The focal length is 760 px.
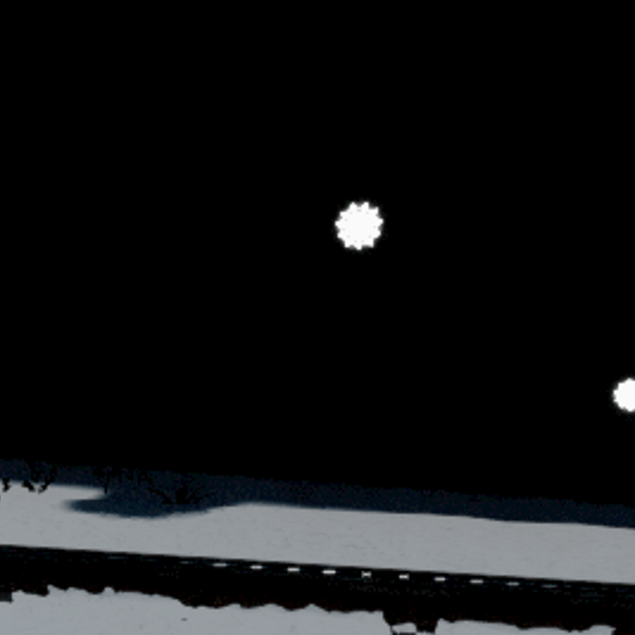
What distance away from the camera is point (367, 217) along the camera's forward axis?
2.37 meters

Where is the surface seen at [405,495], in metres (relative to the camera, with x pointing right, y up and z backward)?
(0.56, -1.24, -5.29)

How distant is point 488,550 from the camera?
3.91m

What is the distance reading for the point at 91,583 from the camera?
326 cm

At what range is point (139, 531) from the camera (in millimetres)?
3963

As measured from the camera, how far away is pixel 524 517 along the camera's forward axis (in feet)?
16.2

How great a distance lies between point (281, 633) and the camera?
300 centimetres

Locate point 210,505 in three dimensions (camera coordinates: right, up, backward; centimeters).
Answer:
(-74, -131, -508)

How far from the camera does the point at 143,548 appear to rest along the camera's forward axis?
374 centimetres

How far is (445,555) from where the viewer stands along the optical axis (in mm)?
3816

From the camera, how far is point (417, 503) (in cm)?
516
